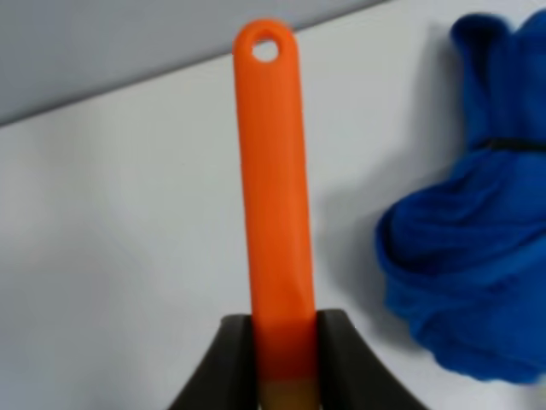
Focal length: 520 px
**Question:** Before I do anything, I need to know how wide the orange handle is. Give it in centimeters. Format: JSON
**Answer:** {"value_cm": 1.3}

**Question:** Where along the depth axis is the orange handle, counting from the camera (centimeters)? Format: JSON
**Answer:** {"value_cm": 10.0}

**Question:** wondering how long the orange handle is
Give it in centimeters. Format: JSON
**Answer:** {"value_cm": 7.2}

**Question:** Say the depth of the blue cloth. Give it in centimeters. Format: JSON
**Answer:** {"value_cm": 18.0}

